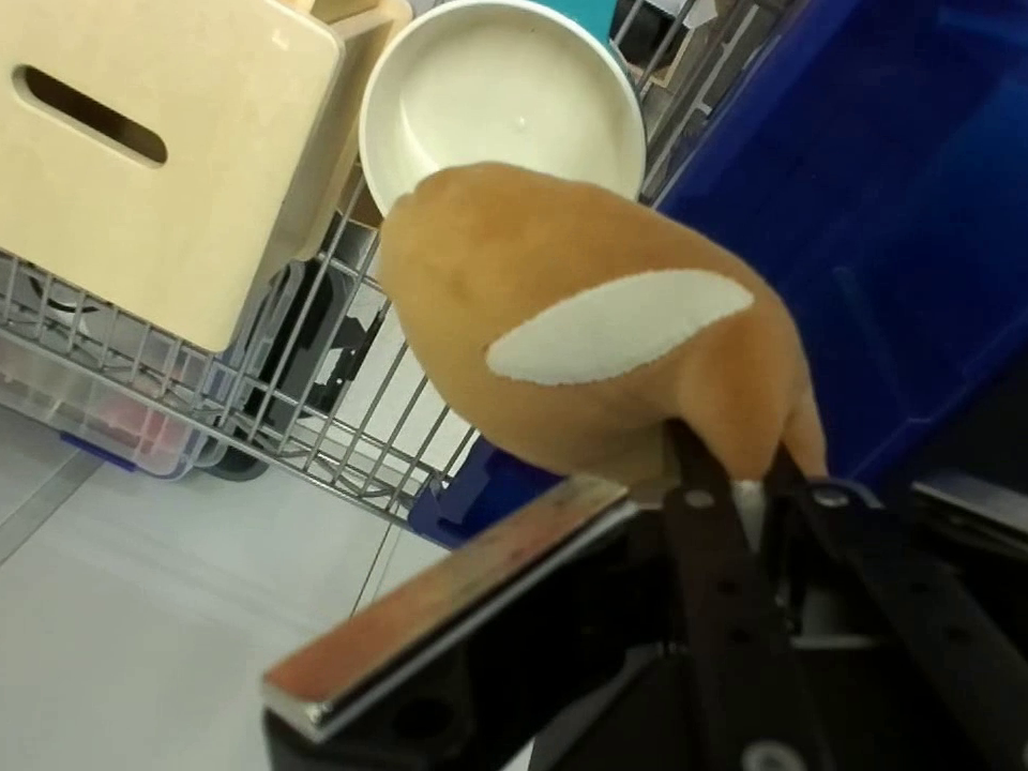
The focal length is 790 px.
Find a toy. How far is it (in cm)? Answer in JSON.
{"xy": [546, 241], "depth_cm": 15.0}
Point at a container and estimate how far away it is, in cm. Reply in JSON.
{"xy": [974, 246], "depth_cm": 33.6}
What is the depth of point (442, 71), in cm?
38.0
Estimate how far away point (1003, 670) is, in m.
0.081
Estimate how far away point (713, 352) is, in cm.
14.4
